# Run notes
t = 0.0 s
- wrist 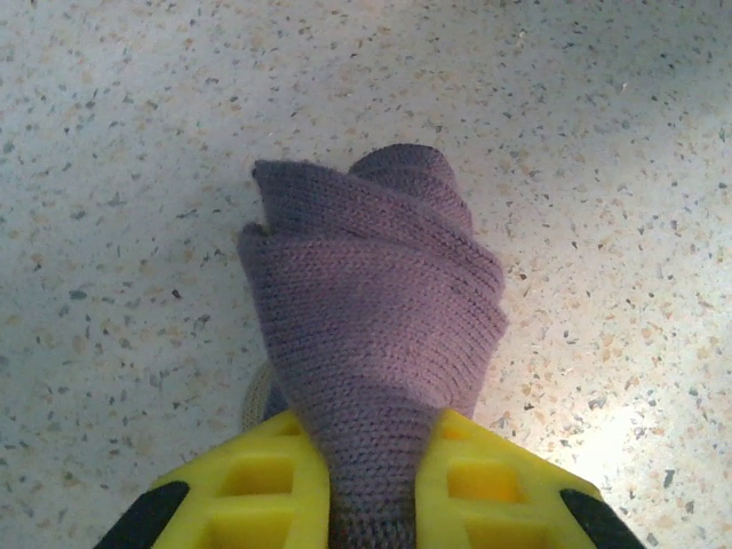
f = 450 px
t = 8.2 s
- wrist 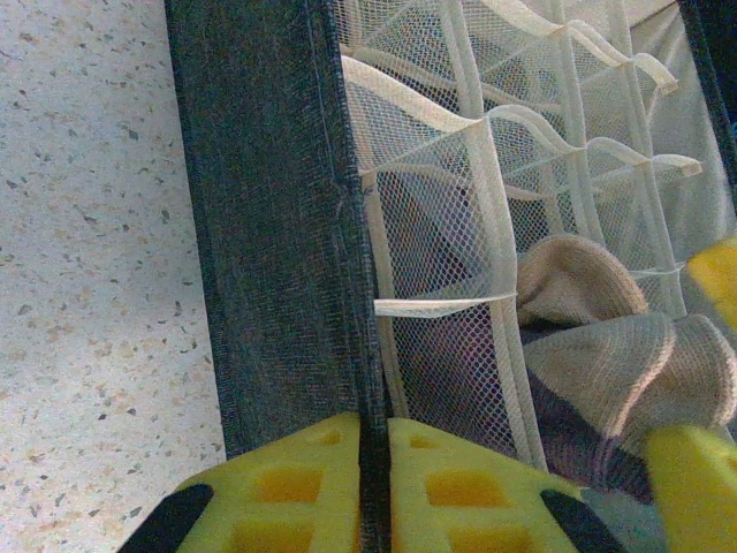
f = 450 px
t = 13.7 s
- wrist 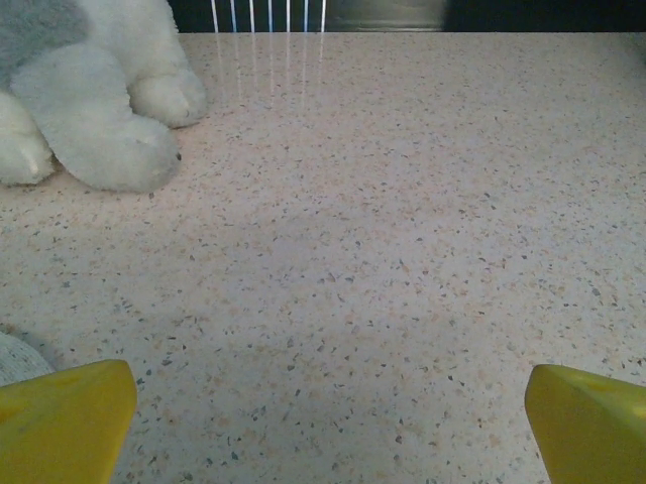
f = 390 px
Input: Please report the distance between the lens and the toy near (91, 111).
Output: 0.204 m
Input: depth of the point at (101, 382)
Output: 0.082 m
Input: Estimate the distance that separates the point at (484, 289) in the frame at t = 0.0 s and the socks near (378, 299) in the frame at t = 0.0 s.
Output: 0.025 m
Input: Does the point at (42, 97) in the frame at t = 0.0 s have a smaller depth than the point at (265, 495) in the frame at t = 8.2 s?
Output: No
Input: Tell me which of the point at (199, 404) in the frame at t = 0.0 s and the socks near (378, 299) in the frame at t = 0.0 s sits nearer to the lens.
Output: The socks near (378, 299) in the frame at t = 0.0 s
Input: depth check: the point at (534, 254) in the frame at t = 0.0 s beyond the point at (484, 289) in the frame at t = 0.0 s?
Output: Yes
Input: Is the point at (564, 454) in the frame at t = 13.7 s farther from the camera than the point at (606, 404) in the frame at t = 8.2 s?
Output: No
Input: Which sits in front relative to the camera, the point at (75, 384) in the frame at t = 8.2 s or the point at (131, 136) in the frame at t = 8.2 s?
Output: The point at (75, 384) in the frame at t = 8.2 s
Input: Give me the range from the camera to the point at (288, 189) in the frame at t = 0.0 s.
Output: 0.084 m
